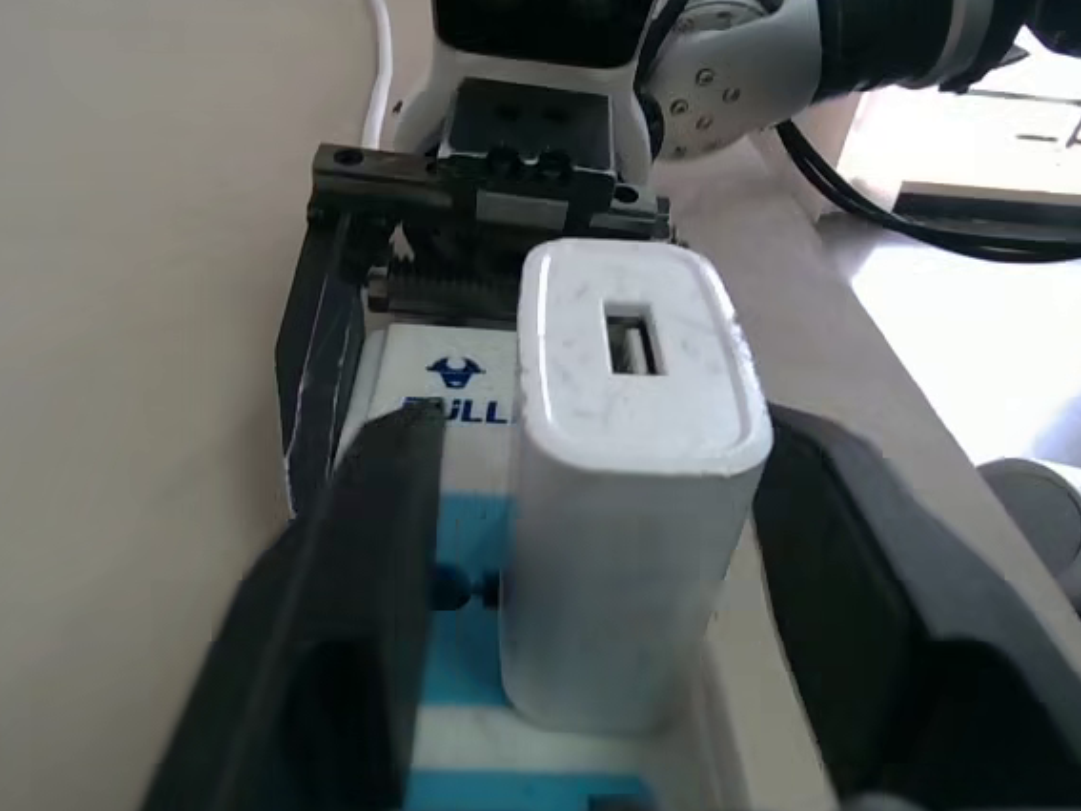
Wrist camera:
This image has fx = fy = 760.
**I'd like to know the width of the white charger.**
2.4 centimetres

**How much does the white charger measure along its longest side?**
6.4 centimetres

